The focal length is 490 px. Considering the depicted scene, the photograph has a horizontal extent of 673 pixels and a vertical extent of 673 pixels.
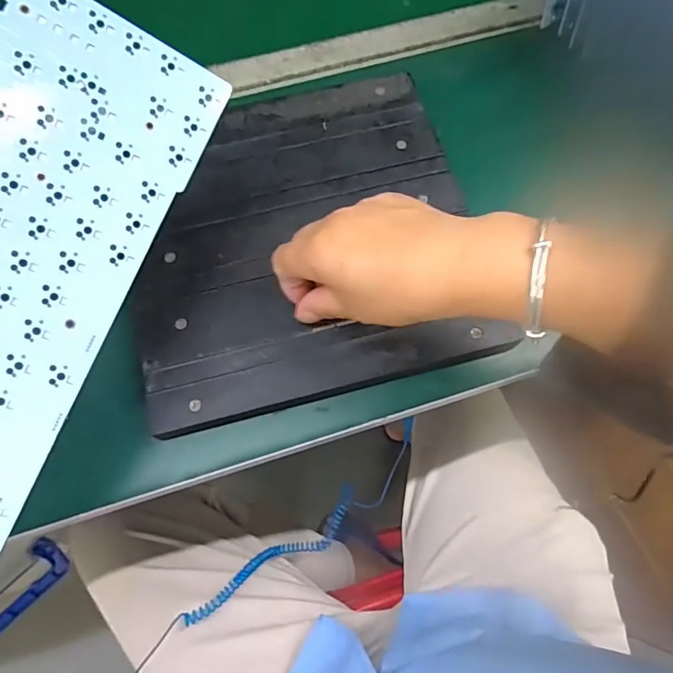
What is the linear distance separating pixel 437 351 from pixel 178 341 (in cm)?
17.2

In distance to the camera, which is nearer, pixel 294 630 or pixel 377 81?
pixel 377 81

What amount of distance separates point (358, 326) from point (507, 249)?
13.4cm

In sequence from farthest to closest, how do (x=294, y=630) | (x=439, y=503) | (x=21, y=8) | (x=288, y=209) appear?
(x=439, y=503) → (x=294, y=630) → (x=288, y=209) → (x=21, y=8)

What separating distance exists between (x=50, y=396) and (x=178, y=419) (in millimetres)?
79

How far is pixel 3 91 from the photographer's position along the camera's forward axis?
0.24 metres

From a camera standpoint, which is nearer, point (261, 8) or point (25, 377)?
point (25, 377)

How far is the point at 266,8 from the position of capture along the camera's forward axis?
654 millimetres

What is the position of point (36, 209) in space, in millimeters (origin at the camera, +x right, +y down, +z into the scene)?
(-151, -64, 249)

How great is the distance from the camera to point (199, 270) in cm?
34.9

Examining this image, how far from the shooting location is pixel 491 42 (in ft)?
1.47

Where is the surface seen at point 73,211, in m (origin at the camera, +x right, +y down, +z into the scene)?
(-0.135, -0.064, 0.254)

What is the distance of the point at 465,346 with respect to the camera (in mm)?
327

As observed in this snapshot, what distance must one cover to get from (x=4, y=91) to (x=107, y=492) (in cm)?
23.8

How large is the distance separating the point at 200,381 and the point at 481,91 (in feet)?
1.16

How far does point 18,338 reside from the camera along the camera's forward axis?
0.25 metres

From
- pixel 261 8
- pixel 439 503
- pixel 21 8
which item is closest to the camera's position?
pixel 21 8

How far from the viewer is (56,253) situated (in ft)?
0.83

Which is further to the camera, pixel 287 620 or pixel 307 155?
pixel 287 620

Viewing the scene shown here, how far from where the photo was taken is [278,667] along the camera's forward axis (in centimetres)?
45.5

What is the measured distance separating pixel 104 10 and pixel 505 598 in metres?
0.49

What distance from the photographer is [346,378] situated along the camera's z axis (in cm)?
31.7

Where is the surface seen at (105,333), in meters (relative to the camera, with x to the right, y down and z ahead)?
(-0.121, -0.002, 0.259)
